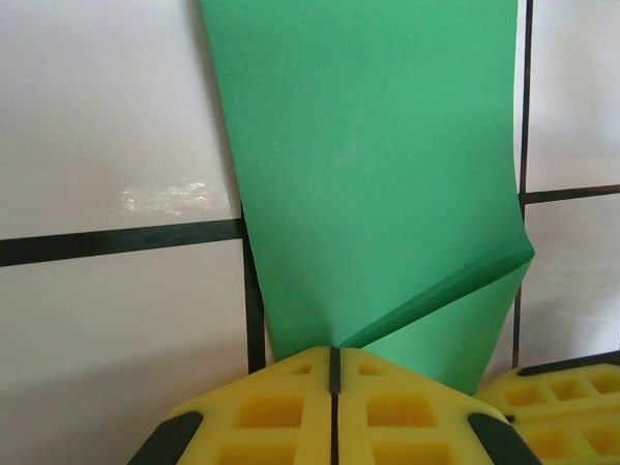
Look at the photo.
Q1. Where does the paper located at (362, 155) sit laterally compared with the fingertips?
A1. right 6mm

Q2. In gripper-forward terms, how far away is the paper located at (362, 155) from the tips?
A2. 22mm

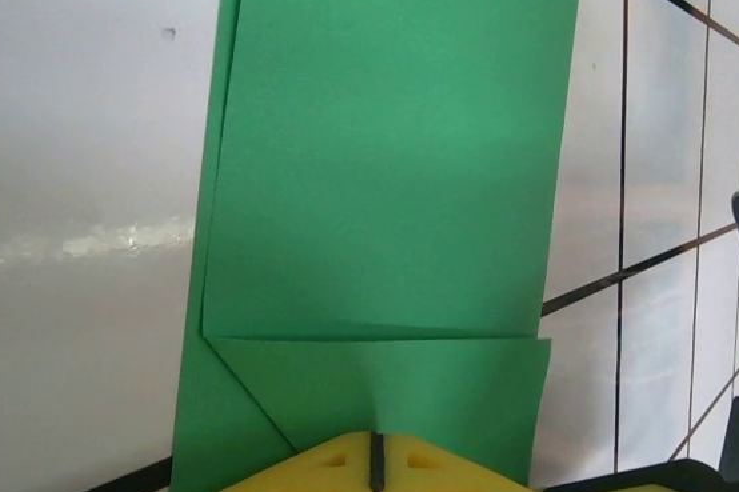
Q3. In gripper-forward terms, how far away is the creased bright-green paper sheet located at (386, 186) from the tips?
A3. 24mm

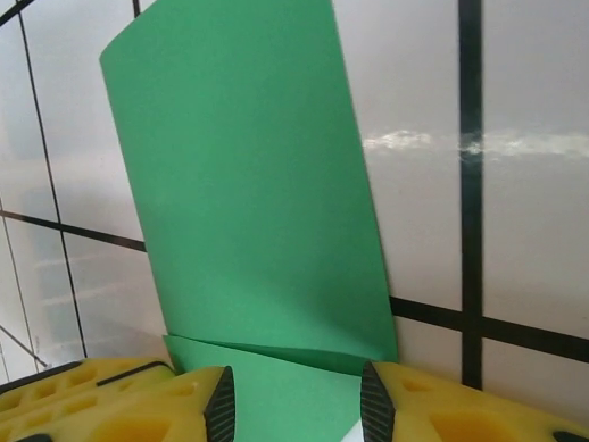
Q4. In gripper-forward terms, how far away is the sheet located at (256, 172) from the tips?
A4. 38mm

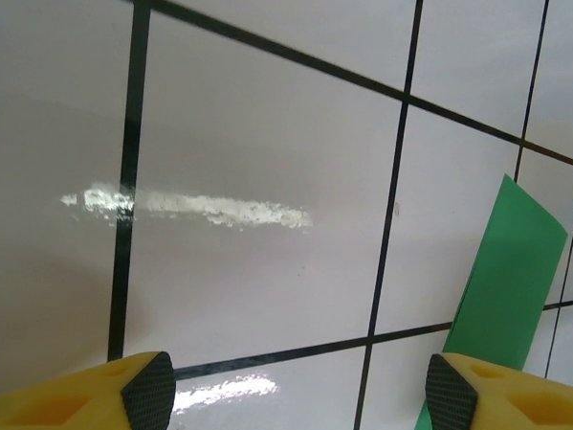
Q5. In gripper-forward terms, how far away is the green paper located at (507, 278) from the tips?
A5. 118mm

